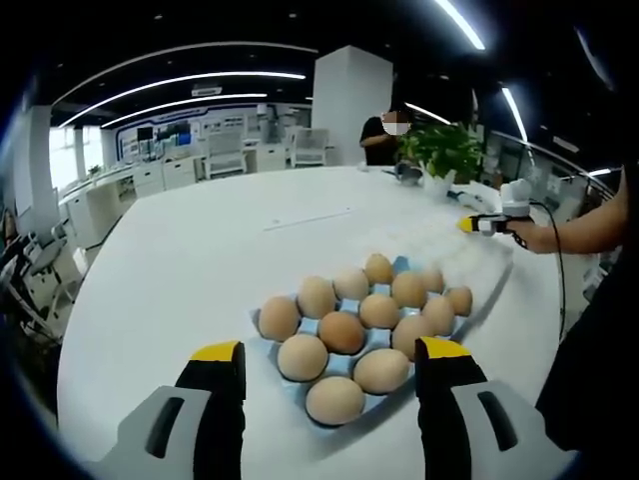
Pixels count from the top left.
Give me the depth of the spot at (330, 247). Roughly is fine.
about 39 cm

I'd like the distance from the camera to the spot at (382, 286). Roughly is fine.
about 24 cm

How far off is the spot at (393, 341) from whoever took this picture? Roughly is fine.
about 17 cm

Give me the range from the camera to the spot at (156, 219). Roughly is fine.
about 47 cm

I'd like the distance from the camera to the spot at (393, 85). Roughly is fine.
about 305 cm

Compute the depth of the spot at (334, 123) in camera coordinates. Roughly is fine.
about 308 cm

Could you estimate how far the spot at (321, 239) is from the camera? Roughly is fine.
about 42 cm

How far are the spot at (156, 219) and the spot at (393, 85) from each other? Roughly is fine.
about 428 cm

